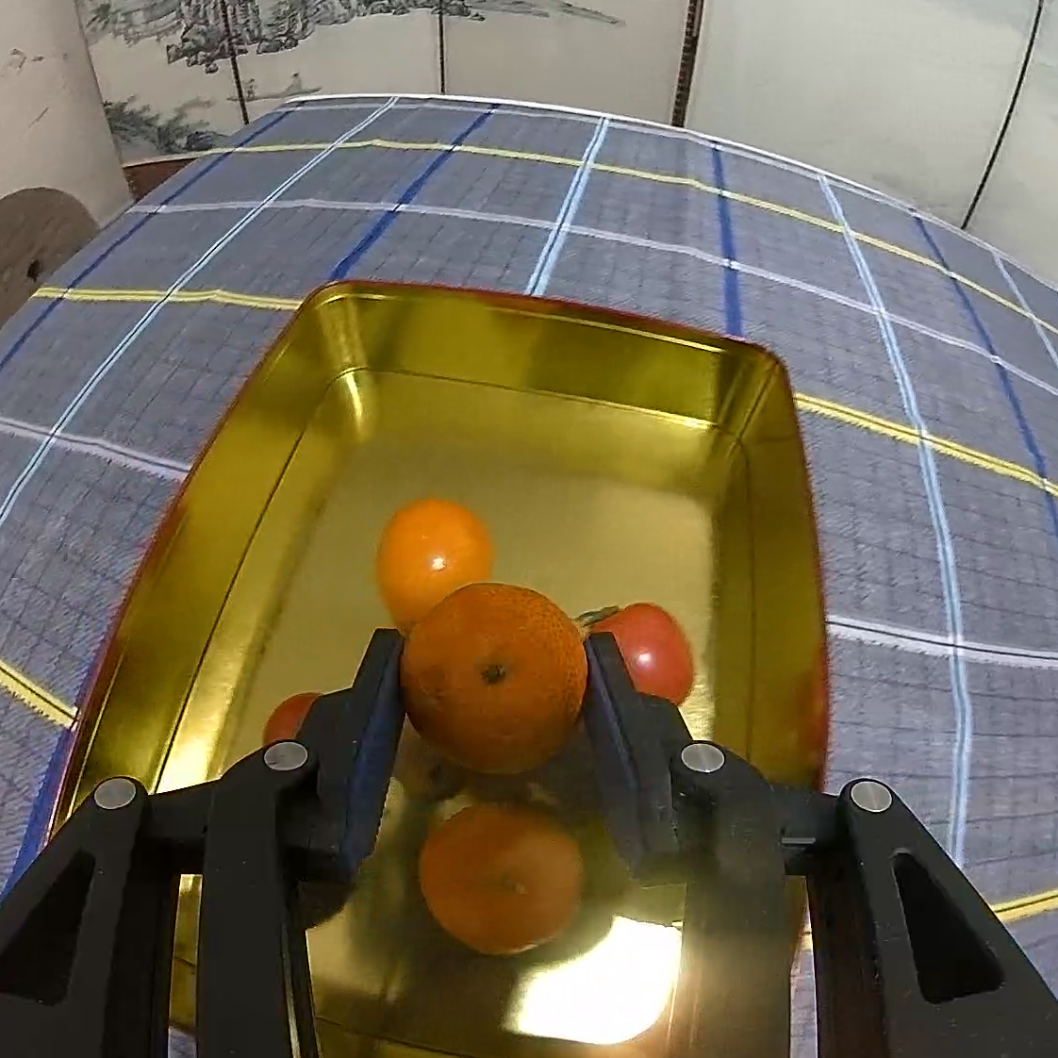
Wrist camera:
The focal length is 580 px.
With the gripper opened to 1.5 centimetres, will the orange mandarin near (489, 692) fit between the fingers?
Answer: no
Quick one: depth of the brown disc near (18, 254)?
Answer: approximately 98.0 centimetres
Is it the red tomato near (647, 654) or the orange mandarin near (489, 692) that's closer to the camera?
Answer: the orange mandarin
What's the depth of the gold tin tray near (537, 348) in this frame?
Answer: approximately 21.3 centimetres
